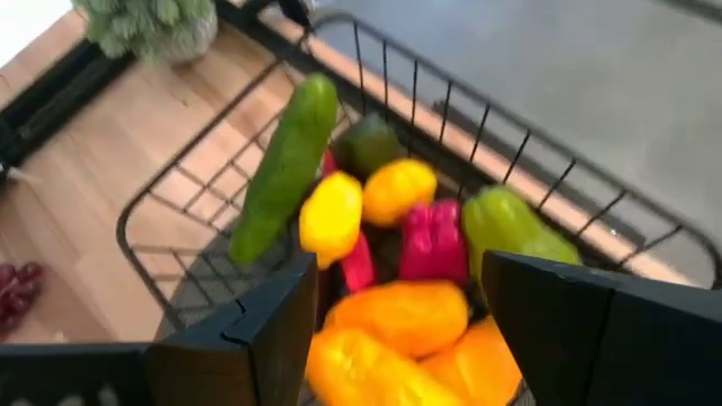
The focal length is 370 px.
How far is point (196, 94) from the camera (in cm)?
43.7
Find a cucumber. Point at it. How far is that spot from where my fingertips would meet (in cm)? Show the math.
Where the fingertips would meet: at (403, 266), depth ~ 10.9 cm
Cucumber: at (282, 181), depth ~ 28.0 cm
Forward = object depth - fingertip depth = 28.0 - 10.9 = 17.1 cm
Right of the fingertips ~ -7.6 cm
Down from the fingertips ~ -3.6 cm
Distance = sqrt(forward**2 + right**2 + down**2) = sqrt(17.1**2 + (-7.6)**2 + (-3.6)**2) = 19.1 cm
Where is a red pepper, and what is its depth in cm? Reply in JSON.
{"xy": [357, 264], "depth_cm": 29.8}
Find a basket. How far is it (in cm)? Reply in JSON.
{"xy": [166, 244], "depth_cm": 37.5}
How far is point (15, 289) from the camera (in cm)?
36.6
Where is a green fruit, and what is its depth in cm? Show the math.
Location: (367, 147)
Opposite edges: (337, 165), (391, 131)
Apparent size = sqrt((391 - 337)**2 + (165 - 131)**2) = 64 px
Physical size ~ 5.4 cm
Depth = focal length * physical size / apparent size = 370 * 5.4 / 64 = 31.2 cm
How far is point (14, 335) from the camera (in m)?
0.371
